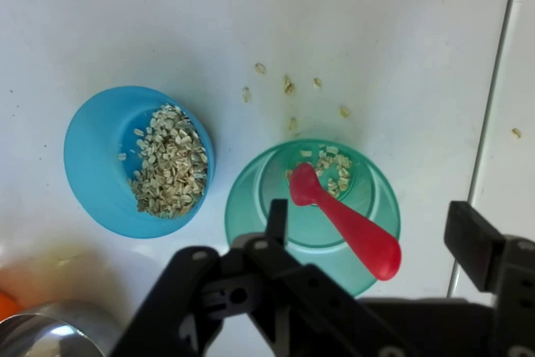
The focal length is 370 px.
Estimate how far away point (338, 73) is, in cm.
29.9
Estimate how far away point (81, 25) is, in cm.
31.5
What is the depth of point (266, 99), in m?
0.309
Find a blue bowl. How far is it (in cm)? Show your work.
Position in the image: (91, 162)
Opposite edges: (95, 220), (178, 103)
Apparent size = √((178 - 95)² + (220 - 103)²) = 143 px
Actual size ≈ 11.7 cm
Depth = focal length · actual size / apparent size = 370 · 11.7 / 143 = 30.3 cm
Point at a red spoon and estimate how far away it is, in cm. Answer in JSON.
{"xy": [356, 227], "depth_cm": 19.1}
